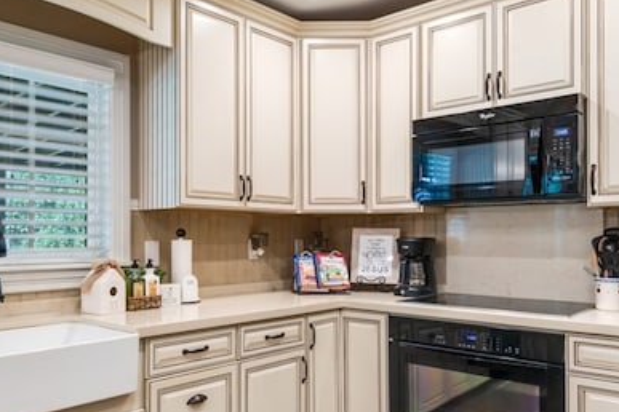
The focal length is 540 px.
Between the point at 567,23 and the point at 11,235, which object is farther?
the point at 567,23

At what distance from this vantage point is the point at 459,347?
96.3 inches

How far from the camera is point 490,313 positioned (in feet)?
7.82

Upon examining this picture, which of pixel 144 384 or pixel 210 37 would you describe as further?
pixel 210 37

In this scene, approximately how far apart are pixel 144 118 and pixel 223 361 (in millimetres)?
1237

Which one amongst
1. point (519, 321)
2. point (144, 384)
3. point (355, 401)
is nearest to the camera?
point (144, 384)

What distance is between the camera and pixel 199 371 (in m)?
2.07

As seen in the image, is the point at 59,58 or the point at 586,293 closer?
the point at 59,58

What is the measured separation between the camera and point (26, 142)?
2234mm

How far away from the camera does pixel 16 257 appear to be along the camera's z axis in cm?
216

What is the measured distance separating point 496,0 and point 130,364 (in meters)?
2.33

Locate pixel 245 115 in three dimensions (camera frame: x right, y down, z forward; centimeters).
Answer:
(-33, -45, 278)

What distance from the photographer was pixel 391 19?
10.1 ft

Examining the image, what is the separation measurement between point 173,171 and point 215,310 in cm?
67

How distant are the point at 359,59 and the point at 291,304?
143cm

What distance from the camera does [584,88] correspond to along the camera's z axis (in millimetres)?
2533

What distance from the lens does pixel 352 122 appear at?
3130 millimetres

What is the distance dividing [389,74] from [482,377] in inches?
64.5

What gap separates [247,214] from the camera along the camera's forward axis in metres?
3.17

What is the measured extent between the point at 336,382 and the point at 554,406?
98 centimetres

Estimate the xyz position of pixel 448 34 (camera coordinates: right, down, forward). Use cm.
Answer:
(68, -85, 290)

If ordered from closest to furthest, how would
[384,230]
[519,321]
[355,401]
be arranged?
[519,321]
[355,401]
[384,230]

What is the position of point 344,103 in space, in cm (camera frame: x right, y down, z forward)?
(18, -57, 313)
